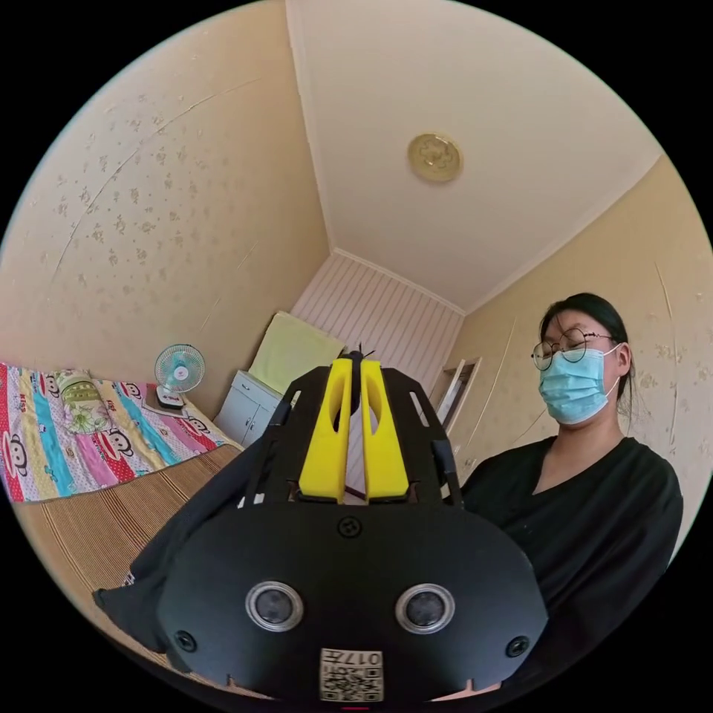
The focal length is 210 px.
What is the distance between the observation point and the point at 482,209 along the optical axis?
52.69 inches

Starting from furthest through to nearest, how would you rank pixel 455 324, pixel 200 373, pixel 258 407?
pixel 455 324 → pixel 258 407 → pixel 200 373

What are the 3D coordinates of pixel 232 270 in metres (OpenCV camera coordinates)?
(-1.106, -0.798, 1.493)

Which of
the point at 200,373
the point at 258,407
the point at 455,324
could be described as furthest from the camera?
the point at 455,324

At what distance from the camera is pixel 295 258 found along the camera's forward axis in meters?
2.334

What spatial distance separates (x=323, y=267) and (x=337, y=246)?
426 mm

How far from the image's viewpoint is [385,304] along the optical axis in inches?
118.54

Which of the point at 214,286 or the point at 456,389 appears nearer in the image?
the point at 214,286

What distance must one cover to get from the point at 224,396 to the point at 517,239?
3.546m

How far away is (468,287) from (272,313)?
2605mm

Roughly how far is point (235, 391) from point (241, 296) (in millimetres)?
1101

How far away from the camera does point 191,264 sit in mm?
1078

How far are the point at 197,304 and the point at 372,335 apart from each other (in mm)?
2165

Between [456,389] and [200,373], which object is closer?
[200,373]

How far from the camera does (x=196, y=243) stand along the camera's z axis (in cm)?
102.3

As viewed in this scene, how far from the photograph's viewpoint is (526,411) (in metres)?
1.050

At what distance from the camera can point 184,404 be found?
1248mm

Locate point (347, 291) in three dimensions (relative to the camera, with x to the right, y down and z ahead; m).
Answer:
(-0.191, -1.072, 3.004)

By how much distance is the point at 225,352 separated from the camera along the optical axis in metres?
1.919

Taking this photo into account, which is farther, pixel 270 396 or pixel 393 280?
pixel 393 280

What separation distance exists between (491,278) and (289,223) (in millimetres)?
2381

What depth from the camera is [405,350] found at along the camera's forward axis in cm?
290.7

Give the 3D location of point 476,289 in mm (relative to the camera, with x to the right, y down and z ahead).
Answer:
(1545, -992, 2443)
